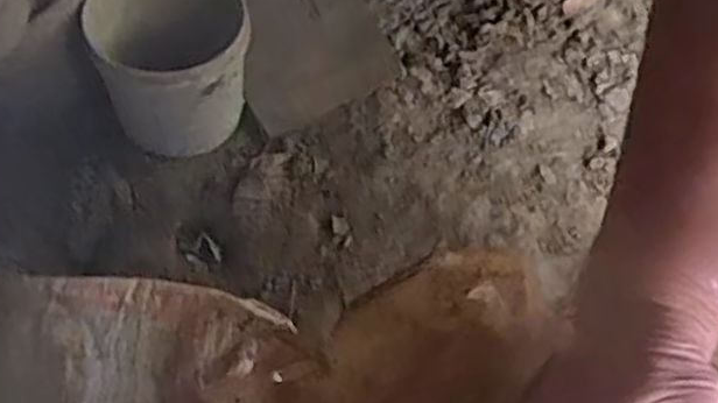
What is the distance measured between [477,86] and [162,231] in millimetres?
478

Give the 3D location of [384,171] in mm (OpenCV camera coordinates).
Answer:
(33, -40, 1080)

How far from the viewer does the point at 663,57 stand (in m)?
0.34

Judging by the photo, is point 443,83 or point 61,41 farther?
point 443,83

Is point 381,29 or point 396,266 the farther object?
point 381,29

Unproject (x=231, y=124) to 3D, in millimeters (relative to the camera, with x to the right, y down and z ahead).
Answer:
(-172, -104, 1079)

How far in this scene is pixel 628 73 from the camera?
1.15m

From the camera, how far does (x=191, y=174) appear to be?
1.07 metres

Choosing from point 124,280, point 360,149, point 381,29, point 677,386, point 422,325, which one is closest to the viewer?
point 677,386

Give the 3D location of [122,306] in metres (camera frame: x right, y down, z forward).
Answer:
(-0.279, 0.124, 0.937)

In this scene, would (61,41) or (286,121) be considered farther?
(286,121)

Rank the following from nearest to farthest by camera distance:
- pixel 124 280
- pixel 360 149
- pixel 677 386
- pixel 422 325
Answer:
1. pixel 677 386
2. pixel 422 325
3. pixel 124 280
4. pixel 360 149

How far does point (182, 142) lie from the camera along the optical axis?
1063 mm

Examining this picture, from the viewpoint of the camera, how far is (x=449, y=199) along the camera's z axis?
106.0cm

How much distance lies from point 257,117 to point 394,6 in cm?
29.1

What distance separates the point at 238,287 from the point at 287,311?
69 mm

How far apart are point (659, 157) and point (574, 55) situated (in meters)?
0.87

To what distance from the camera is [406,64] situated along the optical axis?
1.17 meters

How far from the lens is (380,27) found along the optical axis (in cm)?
121.3

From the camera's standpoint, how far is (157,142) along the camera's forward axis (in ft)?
3.44

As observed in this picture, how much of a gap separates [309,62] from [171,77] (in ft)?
0.89

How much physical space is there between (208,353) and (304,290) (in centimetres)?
15.4

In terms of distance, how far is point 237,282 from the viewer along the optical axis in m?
1.00
